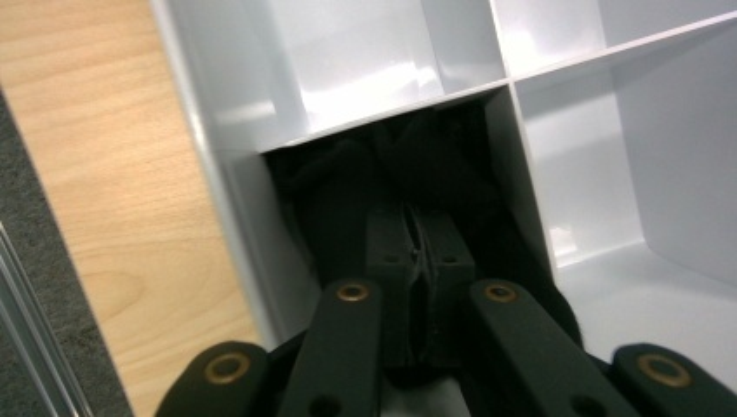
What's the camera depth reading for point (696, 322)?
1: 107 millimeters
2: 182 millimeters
1
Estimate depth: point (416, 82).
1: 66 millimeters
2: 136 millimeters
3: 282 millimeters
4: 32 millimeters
2
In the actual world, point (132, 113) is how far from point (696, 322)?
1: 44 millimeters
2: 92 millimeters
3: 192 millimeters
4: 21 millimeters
3
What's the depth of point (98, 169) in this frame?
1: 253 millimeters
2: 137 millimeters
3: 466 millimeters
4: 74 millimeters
2
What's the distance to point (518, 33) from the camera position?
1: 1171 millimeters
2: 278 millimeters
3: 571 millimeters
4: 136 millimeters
4
